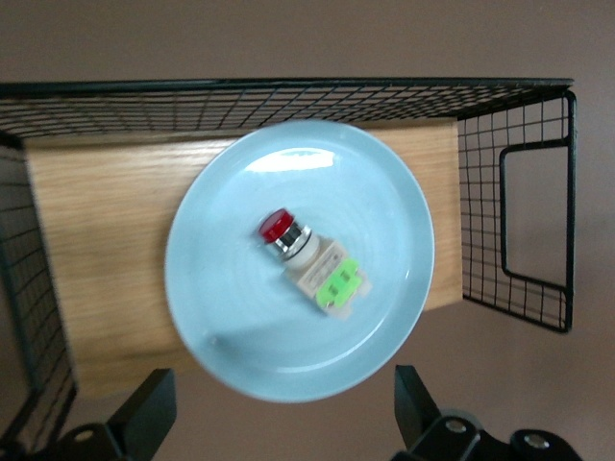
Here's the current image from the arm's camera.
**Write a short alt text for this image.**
A red push button switch lies on a light blue plate, with a wooden board and a black wire basket behind it.

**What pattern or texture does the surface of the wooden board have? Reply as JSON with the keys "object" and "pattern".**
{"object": "wooden board", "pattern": "wood grain"}

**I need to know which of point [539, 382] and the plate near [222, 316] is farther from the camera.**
point [539, 382]

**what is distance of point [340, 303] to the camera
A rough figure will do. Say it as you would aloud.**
twenty-five centimetres

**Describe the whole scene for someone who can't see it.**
A shiny light blue round plate holds a push button switch with a red cap, a silver collar and a pale body with a green part. Behind the plate are a light wooden board and a black wire mesh basket, against a plain brownish surface. Two black gripper fingers show at the bottom edge of the view.

